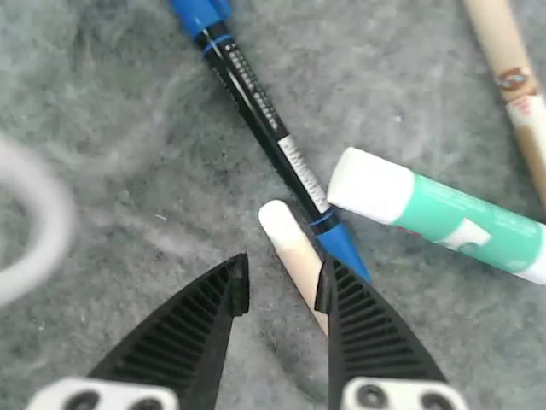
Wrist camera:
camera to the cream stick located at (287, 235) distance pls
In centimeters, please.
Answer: Estimated at 13.6cm.
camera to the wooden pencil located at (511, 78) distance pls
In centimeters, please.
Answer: Estimated at 12.8cm.
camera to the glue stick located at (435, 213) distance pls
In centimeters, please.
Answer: Estimated at 12.4cm.
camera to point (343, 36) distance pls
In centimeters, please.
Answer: Estimated at 13.3cm.
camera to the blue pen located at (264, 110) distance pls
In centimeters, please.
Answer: Estimated at 12.8cm.
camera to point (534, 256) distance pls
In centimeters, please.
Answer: Estimated at 12.6cm.
